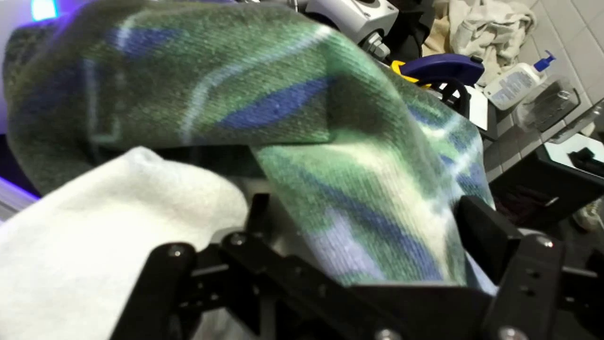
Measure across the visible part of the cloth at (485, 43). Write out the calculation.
Real size ≈ 26.7 cm
Opposite edges: (450, 43), (522, 43)
Apparent size = 522 - 450 = 72 px
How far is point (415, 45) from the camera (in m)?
0.479
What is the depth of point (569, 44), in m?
1.063
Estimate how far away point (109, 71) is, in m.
0.132
